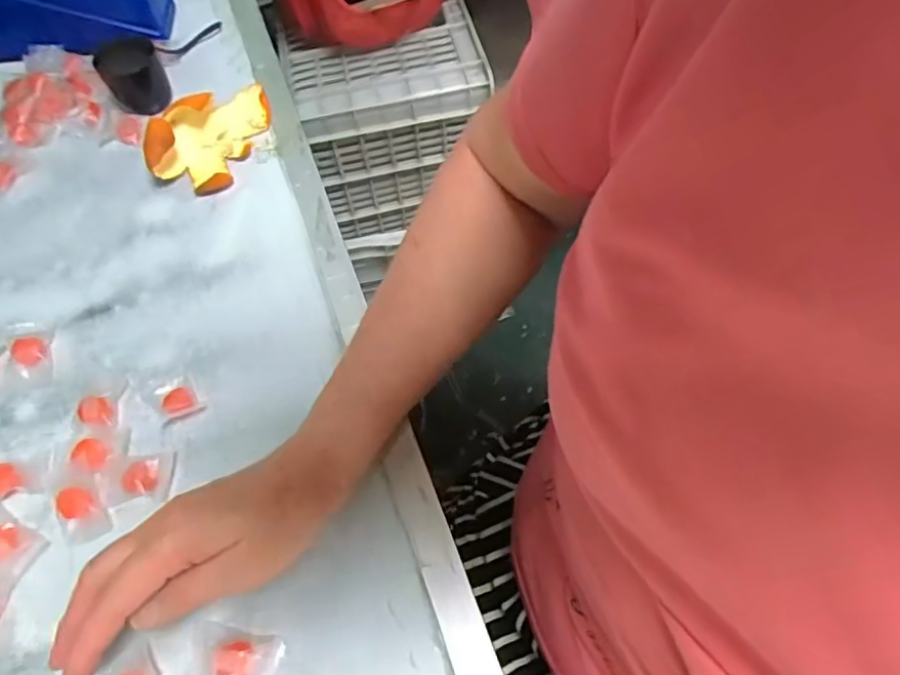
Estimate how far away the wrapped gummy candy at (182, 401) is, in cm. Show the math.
Edges: (157, 408), (197, 392)
True size ≈ 2.9 cm
Size in pixels = √((197 - 157)² + (408 - 392)²) = 43 px
Focal length ≈ 610 px
Distance = focal length · true size / size in pixels = 610 · 2.9 / 43 = 41.1 cm
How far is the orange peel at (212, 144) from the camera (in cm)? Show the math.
Edges: (144, 128), (270, 128)
True size ≈ 10.7 cm
Size in pixels = 270 - 144 = 126 px
Distance = focal length · true size / size in pixels = 610 · 10.7 / 126 = 51.8 cm
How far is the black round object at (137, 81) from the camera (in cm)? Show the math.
Edges: (117, 39), (150, 116)
True size ≈ 7.5 cm
Size in pixels = √((150 - 117)² + (116 - 39)²) = 84 px
Distance = focal length · true size / size in pixels = 610 · 7.5 / 84 = 54.5 cm
